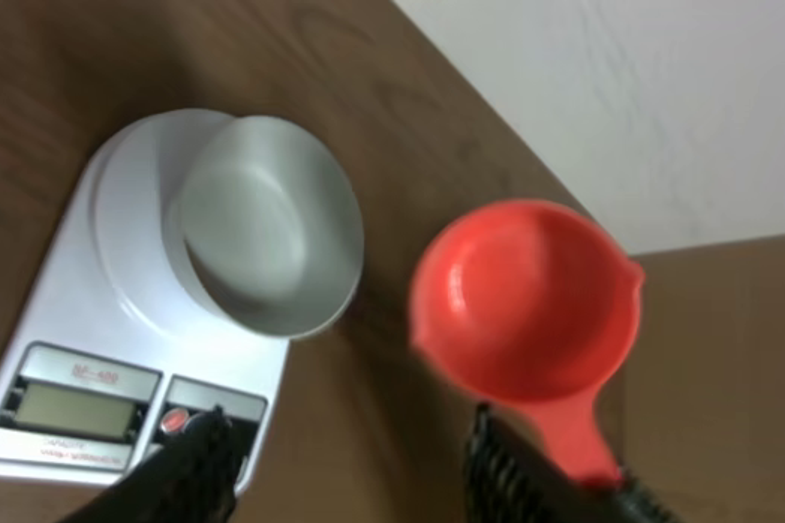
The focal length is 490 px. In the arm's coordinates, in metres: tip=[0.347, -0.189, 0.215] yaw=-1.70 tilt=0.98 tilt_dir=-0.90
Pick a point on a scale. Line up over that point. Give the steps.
Scale: at (123, 360)
Spot straight below the gripper: (48, 388)
Offset right in the picture: about 0.033 m
Offset up in the picture: about 0.014 m
Picture right, in the arm's axes = (cos(yaw), sin(yaw)) = (cos(-1.70), sin(-1.70)) = (-0.129, -0.992)
Picture up, in the arm's axes = (-sin(yaw), cos(yaw)) = (0.992, -0.129)
Move = offset right * picture right + offset up * picture up = 0.033 * (-0.129, -0.992) + 0.014 * (0.992, -0.129) = (0.010, -0.035) m
Target = tip + move = (0.347, -0.189) + (0.010, -0.035) = (0.357, -0.224) m
Distance to move = sqrt(0.010^2 + (-0.035)^2) = 0.036 m
Lined up before the move (within 0.02 m)? 0.036 >= 0.02, so no
